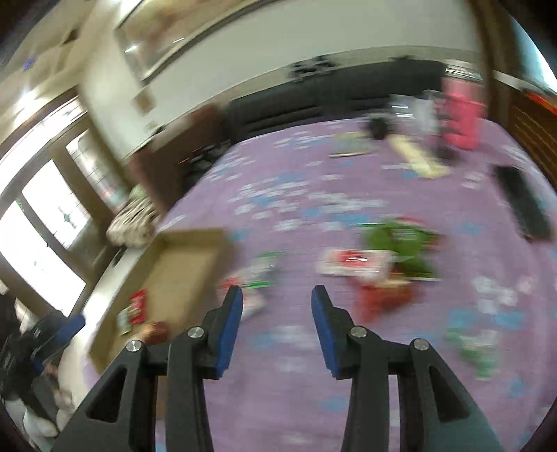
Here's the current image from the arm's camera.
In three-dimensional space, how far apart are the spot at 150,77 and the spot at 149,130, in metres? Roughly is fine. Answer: Somewhere around 0.73m.
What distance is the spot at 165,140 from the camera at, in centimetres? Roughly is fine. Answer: The camera is 122cm from the spot at 165,140.
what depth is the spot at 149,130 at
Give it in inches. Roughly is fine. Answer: Its depth is about 81in.
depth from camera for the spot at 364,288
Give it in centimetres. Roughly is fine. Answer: I'd say 18cm.
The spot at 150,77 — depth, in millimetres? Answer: About 1487mm from the camera.
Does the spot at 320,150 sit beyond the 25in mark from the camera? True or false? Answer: False
